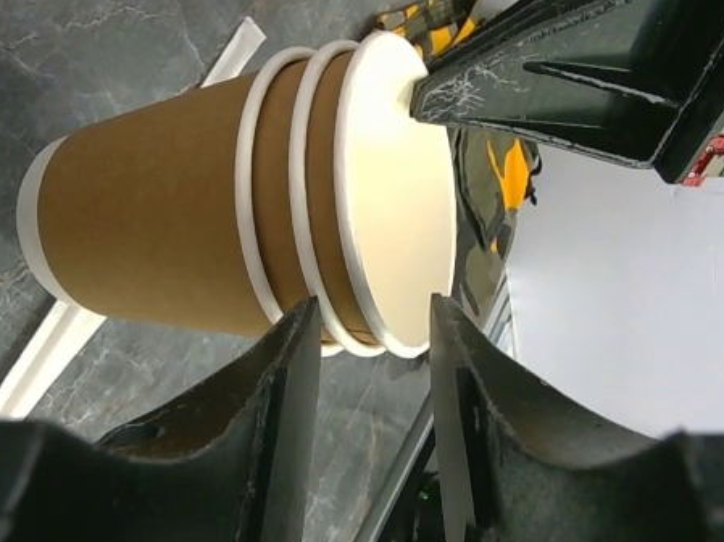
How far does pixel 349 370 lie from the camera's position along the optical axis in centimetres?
44.3

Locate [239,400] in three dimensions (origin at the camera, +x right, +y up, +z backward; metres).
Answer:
(-0.017, -0.018, -0.089)

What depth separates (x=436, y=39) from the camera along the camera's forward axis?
496mm

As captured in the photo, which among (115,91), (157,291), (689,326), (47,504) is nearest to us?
(47,504)

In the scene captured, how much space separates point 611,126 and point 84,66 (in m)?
0.193

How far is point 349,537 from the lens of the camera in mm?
467

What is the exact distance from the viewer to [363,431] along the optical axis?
47.2 centimetres

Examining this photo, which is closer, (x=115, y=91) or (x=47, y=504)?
(x=47, y=504)

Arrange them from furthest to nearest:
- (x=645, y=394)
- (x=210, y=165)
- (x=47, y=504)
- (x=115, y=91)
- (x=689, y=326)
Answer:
1. (x=645, y=394)
2. (x=689, y=326)
3. (x=115, y=91)
4. (x=210, y=165)
5. (x=47, y=504)

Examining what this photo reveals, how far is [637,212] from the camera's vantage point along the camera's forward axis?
2.100 ft

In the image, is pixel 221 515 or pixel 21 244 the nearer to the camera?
pixel 221 515

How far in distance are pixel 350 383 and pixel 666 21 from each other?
32.3 cm

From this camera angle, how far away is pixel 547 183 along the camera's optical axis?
66.6 cm

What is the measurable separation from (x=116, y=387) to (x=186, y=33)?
0.517ft

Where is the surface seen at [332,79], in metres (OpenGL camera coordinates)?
(-0.007, 0.046, -0.151)

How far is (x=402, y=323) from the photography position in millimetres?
175

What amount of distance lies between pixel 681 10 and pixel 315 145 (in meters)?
0.117

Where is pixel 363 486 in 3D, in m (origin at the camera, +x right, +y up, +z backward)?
(0.001, -0.160, -0.480)

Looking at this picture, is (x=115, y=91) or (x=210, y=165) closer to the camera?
(x=210, y=165)

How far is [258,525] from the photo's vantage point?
0.078 m

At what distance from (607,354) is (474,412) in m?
0.740

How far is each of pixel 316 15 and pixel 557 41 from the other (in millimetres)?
222

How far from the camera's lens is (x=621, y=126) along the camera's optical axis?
20.1 centimetres
